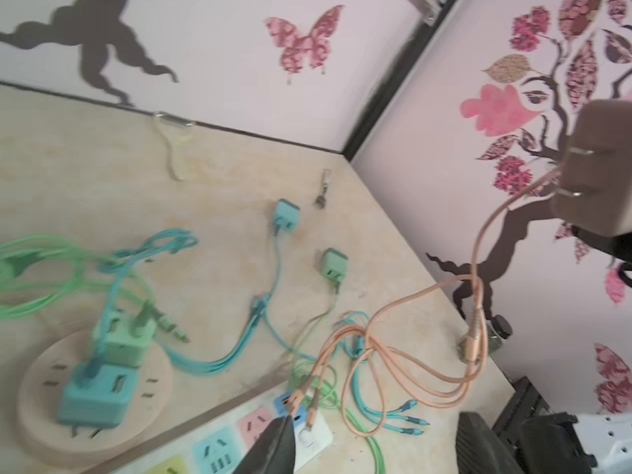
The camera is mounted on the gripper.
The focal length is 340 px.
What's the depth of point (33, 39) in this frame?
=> 54.3 cm
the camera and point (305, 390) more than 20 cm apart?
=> yep
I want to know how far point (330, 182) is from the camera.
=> 81.8 cm
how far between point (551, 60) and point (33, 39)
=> 87.8 cm
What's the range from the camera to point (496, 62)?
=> 70.9 cm
